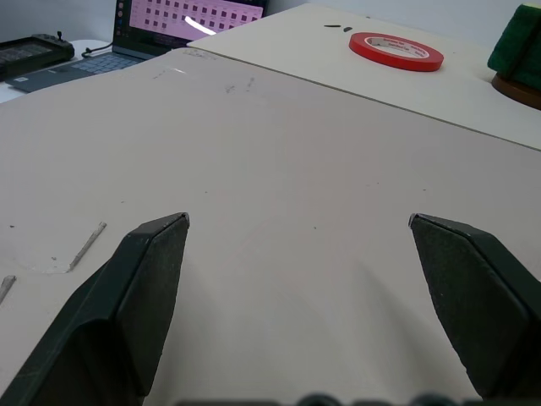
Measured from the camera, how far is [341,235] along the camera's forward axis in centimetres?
16.2

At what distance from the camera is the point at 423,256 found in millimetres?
96

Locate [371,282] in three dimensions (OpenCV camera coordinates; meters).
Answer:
(0.043, 0.033, 0.142)

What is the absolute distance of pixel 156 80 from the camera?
281 millimetres

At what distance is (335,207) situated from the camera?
0.180 meters

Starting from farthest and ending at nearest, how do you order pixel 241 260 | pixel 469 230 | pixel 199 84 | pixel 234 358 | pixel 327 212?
pixel 199 84
pixel 327 212
pixel 241 260
pixel 234 358
pixel 469 230

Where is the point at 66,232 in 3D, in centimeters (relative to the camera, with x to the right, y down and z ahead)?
(-8.7, 1.2, 14.2)

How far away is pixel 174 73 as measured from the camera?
298 mm

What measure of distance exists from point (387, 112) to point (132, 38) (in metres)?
0.738

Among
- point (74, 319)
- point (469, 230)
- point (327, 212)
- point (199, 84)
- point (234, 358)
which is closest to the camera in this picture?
point (74, 319)

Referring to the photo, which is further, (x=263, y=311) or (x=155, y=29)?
(x=155, y=29)

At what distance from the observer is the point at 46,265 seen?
128mm

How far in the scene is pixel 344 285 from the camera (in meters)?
0.139

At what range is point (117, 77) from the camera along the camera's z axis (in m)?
0.274

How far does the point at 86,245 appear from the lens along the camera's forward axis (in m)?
0.138

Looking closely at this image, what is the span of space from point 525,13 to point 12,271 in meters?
0.483

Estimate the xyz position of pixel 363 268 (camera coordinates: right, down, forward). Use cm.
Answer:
(4.1, 2.9, 14.7)

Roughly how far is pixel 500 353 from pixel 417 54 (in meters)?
0.469

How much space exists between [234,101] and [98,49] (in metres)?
0.714

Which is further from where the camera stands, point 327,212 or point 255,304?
point 327,212

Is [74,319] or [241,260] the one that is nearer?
[74,319]

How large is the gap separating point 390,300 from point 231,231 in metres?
0.075
